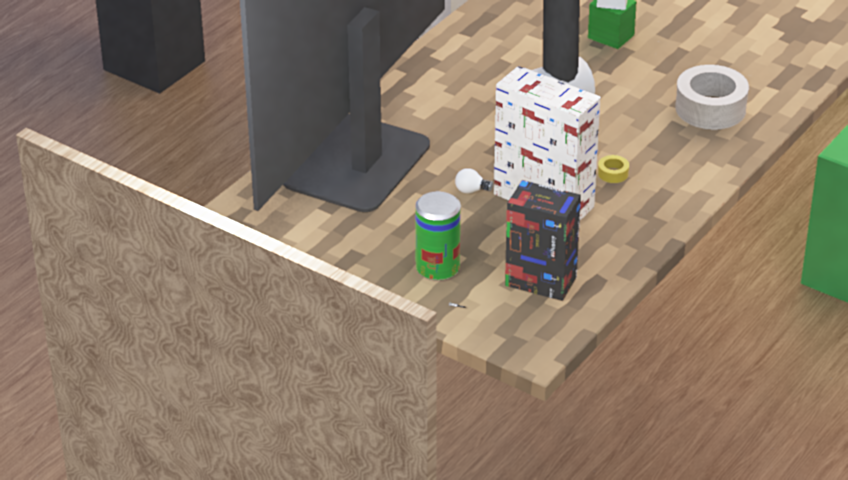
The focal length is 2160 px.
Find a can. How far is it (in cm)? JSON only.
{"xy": [437, 235], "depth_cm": 315.5}
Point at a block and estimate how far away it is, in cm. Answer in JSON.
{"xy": [612, 24], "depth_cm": 367.4}
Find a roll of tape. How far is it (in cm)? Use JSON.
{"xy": [708, 107], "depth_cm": 348.8}
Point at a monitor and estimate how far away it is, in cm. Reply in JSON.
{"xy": [318, 87], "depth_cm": 322.0}
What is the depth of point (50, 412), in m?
4.30
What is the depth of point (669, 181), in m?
3.40
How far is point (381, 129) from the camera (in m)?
3.41
